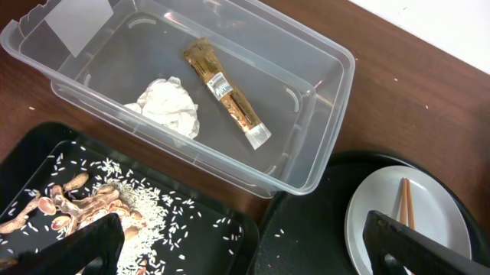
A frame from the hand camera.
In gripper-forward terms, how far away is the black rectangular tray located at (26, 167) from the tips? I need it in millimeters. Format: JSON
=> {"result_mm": 158}
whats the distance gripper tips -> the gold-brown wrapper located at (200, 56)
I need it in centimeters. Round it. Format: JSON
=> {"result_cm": 29}
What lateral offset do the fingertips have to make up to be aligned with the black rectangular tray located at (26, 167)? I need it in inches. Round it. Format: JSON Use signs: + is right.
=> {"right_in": -10}
